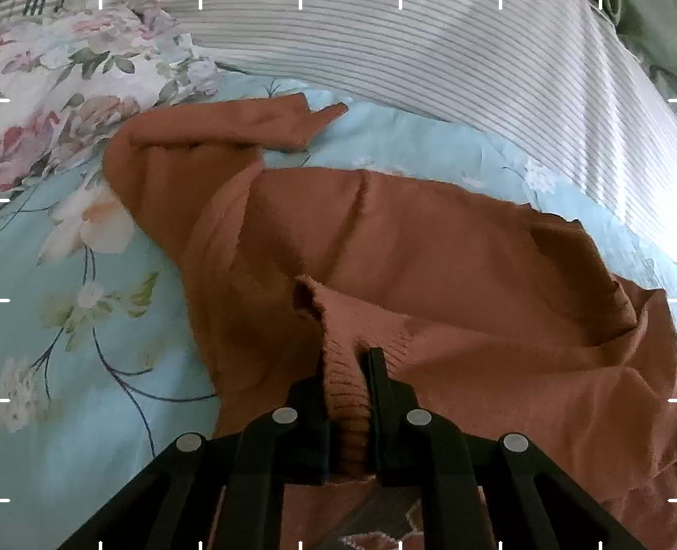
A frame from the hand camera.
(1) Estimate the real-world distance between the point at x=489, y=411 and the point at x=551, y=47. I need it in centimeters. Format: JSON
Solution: {"result_cm": 39.7}
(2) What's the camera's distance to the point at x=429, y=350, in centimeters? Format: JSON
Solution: {"result_cm": 15.0}
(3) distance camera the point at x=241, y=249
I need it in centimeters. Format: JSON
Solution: {"result_cm": 18.0}
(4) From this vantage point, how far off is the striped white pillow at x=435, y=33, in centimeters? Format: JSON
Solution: {"result_cm": 27.0}
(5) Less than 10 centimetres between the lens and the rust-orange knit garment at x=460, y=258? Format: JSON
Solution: {"result": false}
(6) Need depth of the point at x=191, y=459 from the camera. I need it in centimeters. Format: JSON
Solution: {"result_cm": 6.0}
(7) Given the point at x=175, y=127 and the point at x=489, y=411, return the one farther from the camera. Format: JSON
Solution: {"result": "point at x=175, y=127"}
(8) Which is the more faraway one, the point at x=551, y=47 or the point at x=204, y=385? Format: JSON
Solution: {"result": "point at x=551, y=47"}
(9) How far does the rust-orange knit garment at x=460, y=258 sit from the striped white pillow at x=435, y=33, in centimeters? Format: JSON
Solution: {"result_cm": 26.9}
